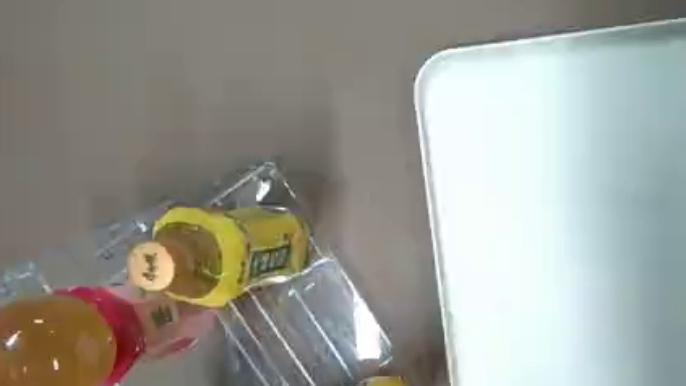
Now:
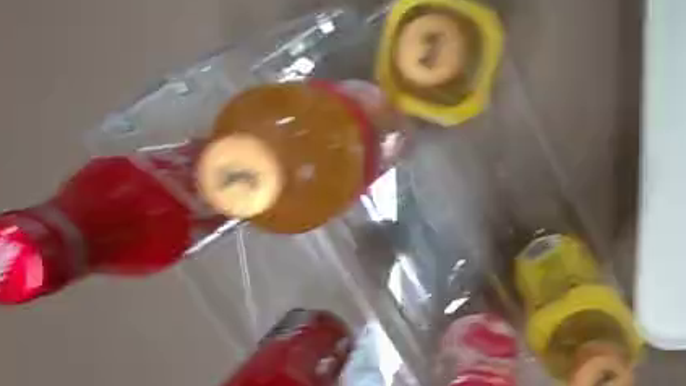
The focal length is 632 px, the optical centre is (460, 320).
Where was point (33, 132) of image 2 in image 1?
out of view
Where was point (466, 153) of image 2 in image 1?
[296, 310]
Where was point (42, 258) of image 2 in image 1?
out of view
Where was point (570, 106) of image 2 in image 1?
[379, 267]
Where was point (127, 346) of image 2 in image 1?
out of view
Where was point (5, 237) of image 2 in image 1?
out of view
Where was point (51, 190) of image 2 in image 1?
out of view
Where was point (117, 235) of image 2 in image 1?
out of view
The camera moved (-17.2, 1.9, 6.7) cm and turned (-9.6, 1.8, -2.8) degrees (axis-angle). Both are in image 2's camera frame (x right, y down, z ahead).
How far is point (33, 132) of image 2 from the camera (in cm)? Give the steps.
Match in image 1: out of view, so can't triangulate
Depth: about 51.2 cm
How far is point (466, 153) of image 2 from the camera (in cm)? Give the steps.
Match in image 1: (296, 310)
Lens distortion: small
Without the rotation = (296, 310) rotated by (9.6, -1.8, 2.8) degrees = (275, 193)
Disparity in x = 275 - 466 = -191 px
Pixels from centre = 275 - 460 = -185 px
Depth = (focal length * move right - pixels from centre * move ahead) / disparity = (632 * (-17.2) - (-185) * 6.7) / (-191) = (-10870.4 - (-1239.5)) / (-191) = -9630.9 / (-191) = 50.4 cm
